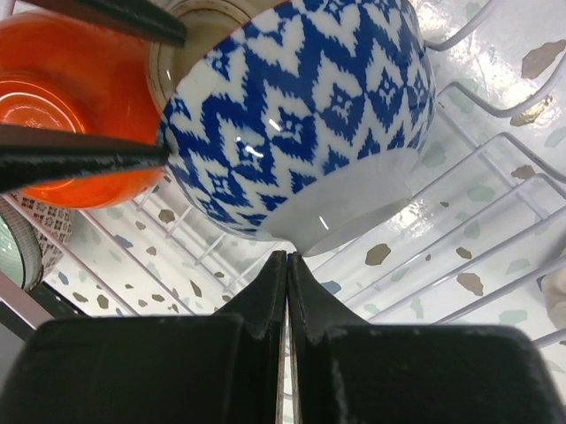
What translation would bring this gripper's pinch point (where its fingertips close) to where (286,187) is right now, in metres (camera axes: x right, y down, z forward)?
(0.000, -0.027, -0.039)

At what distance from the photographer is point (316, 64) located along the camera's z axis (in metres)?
0.096

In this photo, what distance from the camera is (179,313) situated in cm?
32.3

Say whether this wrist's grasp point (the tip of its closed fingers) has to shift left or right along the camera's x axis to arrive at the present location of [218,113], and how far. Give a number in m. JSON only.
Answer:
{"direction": "left", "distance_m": 0.020}

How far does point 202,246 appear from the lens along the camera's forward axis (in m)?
0.282

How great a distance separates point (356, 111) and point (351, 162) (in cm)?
1.6

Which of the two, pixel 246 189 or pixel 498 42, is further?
pixel 498 42

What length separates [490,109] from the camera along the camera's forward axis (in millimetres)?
182

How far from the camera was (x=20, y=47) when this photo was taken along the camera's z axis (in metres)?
0.153

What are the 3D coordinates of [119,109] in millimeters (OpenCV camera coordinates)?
(-83, -53, 169)

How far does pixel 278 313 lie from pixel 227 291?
0.715 feet

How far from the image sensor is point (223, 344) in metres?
0.033

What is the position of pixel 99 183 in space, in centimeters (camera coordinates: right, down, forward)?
(-9.9, -1.8, 17.9)

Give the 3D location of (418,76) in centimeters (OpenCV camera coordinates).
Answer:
(4.2, -4.6, 11.2)

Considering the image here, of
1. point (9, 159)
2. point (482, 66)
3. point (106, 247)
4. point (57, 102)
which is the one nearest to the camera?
point (9, 159)

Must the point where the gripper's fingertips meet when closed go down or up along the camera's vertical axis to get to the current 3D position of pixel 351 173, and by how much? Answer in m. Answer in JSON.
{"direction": "up", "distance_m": 0.032}

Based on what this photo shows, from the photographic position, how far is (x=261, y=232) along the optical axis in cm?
13.3

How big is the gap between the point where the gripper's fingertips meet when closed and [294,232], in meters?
0.027

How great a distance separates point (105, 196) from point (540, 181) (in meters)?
0.237

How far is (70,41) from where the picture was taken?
6.29 inches

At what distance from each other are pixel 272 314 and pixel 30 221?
0.788 ft

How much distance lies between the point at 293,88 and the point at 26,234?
0.238m

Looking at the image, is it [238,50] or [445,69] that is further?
[445,69]

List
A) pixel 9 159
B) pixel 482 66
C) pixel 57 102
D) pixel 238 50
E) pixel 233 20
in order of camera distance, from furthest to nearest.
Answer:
pixel 482 66, pixel 57 102, pixel 233 20, pixel 238 50, pixel 9 159

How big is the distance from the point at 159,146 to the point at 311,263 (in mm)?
158

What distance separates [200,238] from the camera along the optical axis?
278mm
